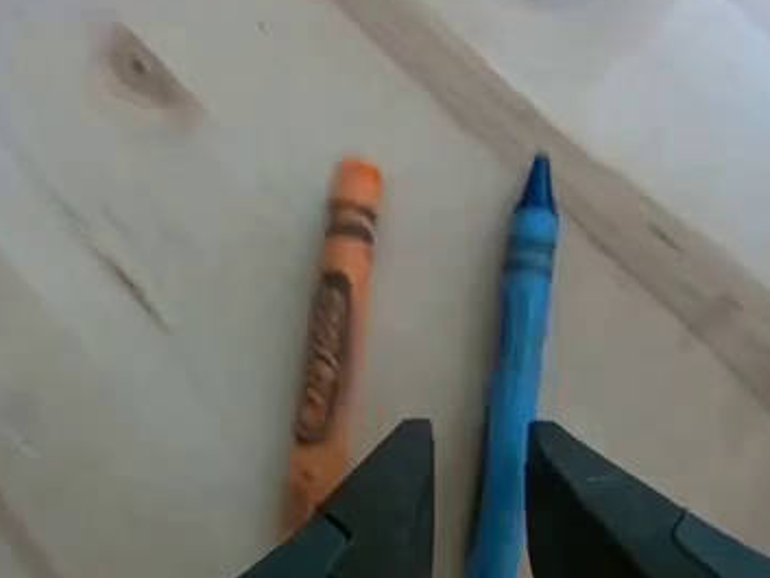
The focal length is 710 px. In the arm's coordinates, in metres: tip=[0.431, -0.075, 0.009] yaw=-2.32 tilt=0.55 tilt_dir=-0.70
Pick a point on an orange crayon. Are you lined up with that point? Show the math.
Orange crayon: pixel (350, 236)
Going straight down, the gripper lands at: (485, 462)
Gap right in the picture ~ -0.023 m
Gap up in the picture ~ 0.036 m
Picture right, in the arm's axes = (cos(yaw), sin(yaw)) = (cos(-2.32), sin(-2.32)) = (-0.681, -0.732)
Picture up, in the arm's axes = (-sin(yaw), cos(yaw)) = (0.732, -0.681)
Move = gap right * picture right + gap up * picture up = -0.023 * (-0.681, -0.732) + 0.036 * (0.732, -0.681) = (0.042, -0.008) m
New position = tip + move = (0.431, -0.075) + (0.042, -0.008) = (0.473, -0.083) m
Length of the move = sqrt(0.042**2 + (-0.008)**2) = 0.043 m
Lined up (within 0.02 m)? 0.043 >= 0.02, so no
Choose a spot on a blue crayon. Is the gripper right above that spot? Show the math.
Blue crayon: pixel (496, 555)
Going straight down, the gripper lands at: (485, 462)
Gap right in the picture ~ 0.001 m
Gap up in the picture ~ -0.016 m
Picture right, in the arm's axes = (cos(yaw), sin(yaw)) = (cos(-2.32), sin(-2.32)) = (-0.681, -0.732)
Picture up, in the arm's axes = (-sin(yaw), cos(yaw)) = (0.732, -0.681)
Move = gap right * picture right + gap up * picture up = 0.001 * (-0.681, -0.732) + (-0.016) * (0.732, -0.681) = (-0.012, 0.010) m
New position = tip + move = (0.431, -0.075) + (-0.012, 0.010) = (0.419, -0.065) m
Length of the move = sqrt((-0.012)**2 + 0.010**2) = 0.016 m
Lined up (within 0.02 m)? 0.016 < 0.02, so yes
